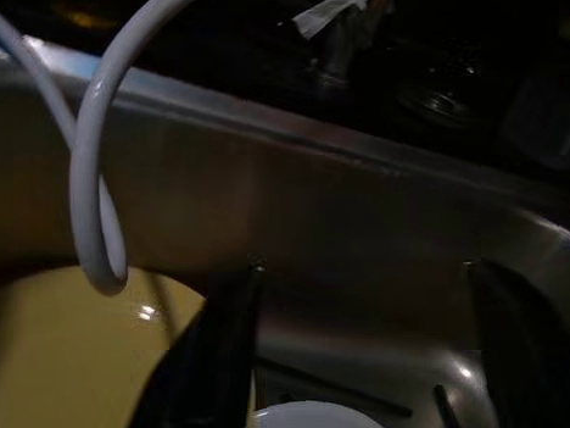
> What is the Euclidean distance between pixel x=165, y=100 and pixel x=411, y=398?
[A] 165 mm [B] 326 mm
B
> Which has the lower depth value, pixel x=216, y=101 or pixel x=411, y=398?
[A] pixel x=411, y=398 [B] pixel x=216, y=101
B
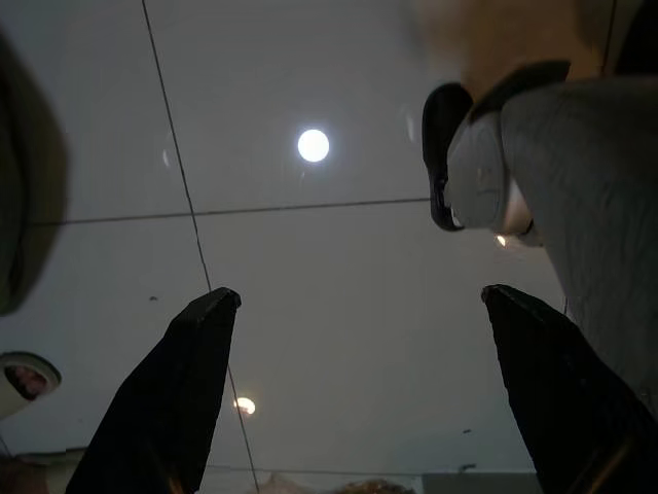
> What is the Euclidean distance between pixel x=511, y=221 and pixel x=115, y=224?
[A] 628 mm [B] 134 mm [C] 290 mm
A
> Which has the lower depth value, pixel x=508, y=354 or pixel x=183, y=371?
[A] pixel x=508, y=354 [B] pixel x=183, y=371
B
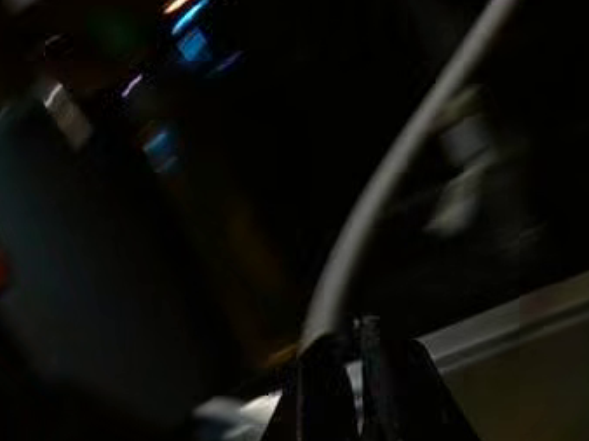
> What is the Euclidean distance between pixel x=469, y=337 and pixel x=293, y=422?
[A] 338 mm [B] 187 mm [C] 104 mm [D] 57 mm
A
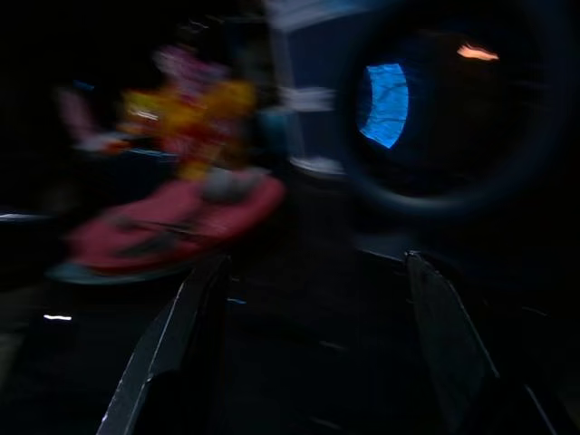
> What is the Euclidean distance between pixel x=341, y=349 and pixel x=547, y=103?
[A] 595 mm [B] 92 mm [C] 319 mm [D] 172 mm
D
